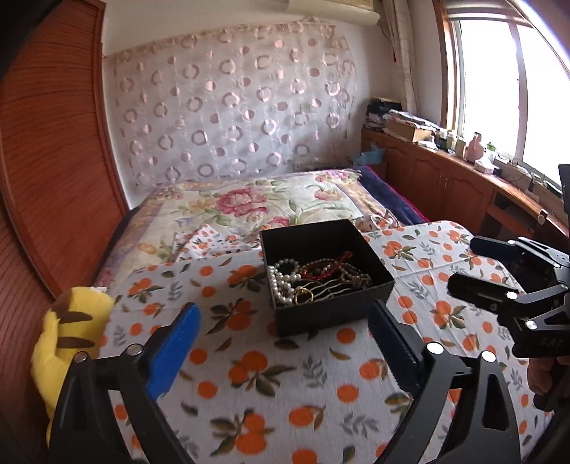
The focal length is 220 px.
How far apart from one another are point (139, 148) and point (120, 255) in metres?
1.519

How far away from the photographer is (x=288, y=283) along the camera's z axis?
24.6 centimetres

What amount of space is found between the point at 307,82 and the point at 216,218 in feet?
5.162

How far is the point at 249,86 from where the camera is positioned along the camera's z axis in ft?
5.085

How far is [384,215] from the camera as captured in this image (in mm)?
923

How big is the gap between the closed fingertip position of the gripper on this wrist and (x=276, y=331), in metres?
0.119

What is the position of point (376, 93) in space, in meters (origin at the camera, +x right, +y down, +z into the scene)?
(0.951, -1.556, 1.749)

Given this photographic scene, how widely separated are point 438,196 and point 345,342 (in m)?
1.526

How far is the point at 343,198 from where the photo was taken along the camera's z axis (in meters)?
1.084

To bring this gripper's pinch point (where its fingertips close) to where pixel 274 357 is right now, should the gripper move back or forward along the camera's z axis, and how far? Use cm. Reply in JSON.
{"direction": "forward", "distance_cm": 7.5}

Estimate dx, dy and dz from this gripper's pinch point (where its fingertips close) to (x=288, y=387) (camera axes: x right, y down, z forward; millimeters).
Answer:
(3, 103, 47)

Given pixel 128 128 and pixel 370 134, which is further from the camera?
pixel 370 134

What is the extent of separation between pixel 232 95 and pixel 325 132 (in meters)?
0.942

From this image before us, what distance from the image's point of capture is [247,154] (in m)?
1.920

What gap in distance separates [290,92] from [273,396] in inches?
82.98

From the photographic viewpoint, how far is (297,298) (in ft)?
0.789

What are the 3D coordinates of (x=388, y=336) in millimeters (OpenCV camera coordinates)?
(46, 42, 84)

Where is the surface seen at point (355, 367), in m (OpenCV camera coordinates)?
(0.072, 0.126, 0.188)

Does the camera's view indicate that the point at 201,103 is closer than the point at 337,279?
No

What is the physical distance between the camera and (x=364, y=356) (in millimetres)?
197

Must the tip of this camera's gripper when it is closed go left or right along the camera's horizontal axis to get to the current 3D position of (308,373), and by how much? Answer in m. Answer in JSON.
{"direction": "right", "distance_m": 0.023}

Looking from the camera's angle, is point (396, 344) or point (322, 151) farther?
point (322, 151)

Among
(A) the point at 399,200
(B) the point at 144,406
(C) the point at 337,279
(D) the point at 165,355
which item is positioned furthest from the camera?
(A) the point at 399,200

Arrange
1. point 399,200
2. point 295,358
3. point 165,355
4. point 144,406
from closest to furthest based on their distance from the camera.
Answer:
point 144,406
point 165,355
point 295,358
point 399,200

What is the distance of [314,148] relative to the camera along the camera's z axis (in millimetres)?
1996

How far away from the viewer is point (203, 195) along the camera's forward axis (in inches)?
46.64

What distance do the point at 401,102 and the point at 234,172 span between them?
1.821 m
